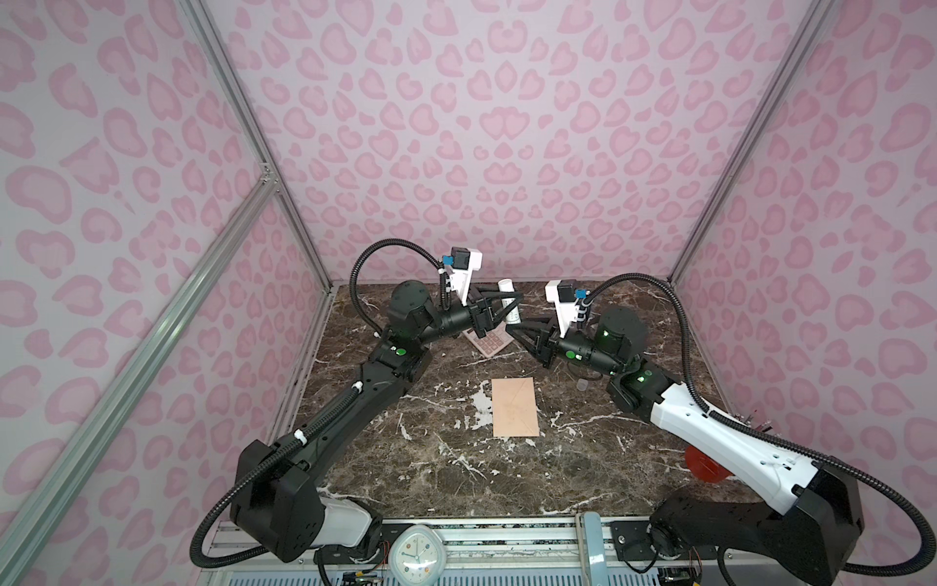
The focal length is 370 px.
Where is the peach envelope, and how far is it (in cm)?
(515, 408), 93.5 cm
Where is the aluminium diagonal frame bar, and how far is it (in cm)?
(108, 417), 51.3 cm
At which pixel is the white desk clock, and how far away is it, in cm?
(417, 554), 70.8 cm
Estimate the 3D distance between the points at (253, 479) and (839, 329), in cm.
101.4
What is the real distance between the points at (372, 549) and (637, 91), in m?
1.103
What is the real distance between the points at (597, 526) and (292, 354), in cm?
91.7
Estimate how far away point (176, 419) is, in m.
0.675
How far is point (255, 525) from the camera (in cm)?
42.7
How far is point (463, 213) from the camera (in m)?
1.082
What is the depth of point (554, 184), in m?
1.008
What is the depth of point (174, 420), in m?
0.672
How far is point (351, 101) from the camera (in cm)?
85.3
